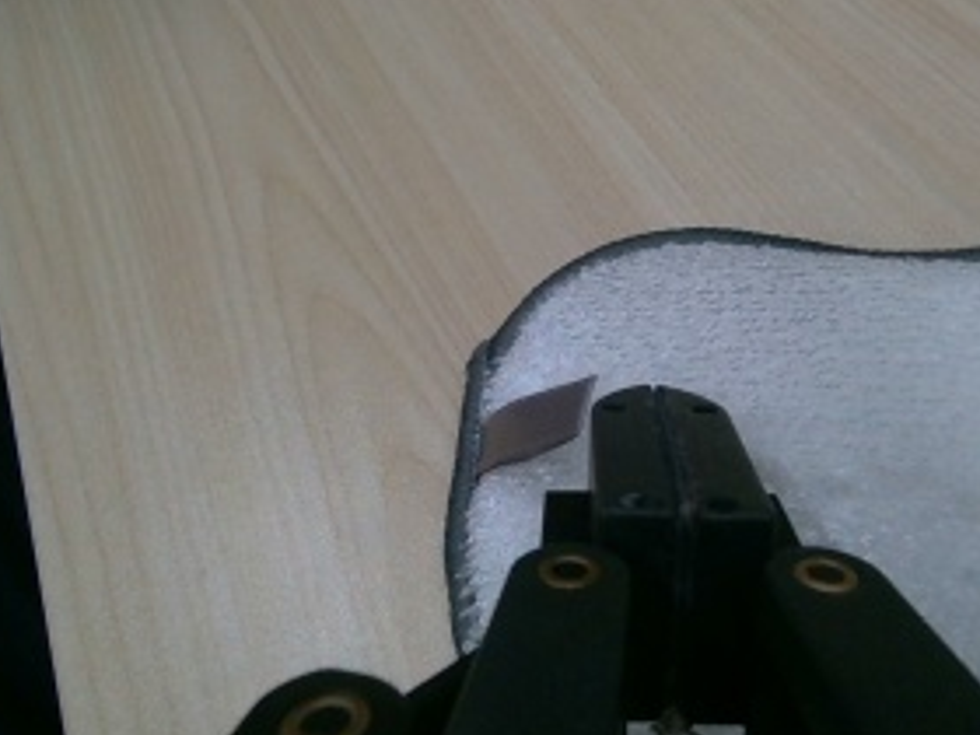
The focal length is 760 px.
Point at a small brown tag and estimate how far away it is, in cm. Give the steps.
Pixel: (533, 425)
Endpoints: (526, 395), (547, 451)
Size in pixels = sqrt((547 - 526)^2 + (451 - 395)^2) = 60 px
Physical size ≈ 1.2 cm
Depth = focal length * physical size / size in pixels = 760 * 1.2 / 60 = 15.2 cm
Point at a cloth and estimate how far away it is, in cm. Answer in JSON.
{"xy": [974, 411], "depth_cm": 13.0}
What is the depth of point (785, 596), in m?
0.066
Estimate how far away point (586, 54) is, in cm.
18.3
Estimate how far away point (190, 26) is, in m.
0.213
